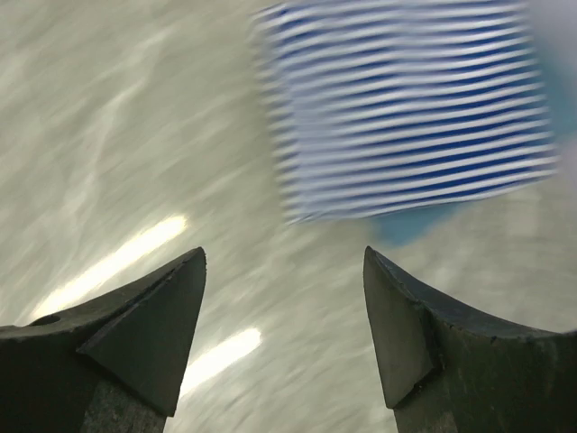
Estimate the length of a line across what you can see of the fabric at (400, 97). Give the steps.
Real size: about 22.8 cm
Edge pixels: (272, 118), (537, 76)
Size in the image = sqrt((537 - 272)^2 + (118 - 76)^2) = 268 px
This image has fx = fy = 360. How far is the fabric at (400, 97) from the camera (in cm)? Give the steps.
Distance from the camera = focal length * real size / size in the image = 360 * 22.8 / 268 = 30.6 cm
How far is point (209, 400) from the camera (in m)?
0.32
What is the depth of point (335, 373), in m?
0.33
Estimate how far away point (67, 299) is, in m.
0.30
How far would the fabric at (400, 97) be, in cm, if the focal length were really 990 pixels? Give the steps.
Distance from the camera = focal length * real size / size in the image = 990 * 22.8 / 268 = 84.2 cm
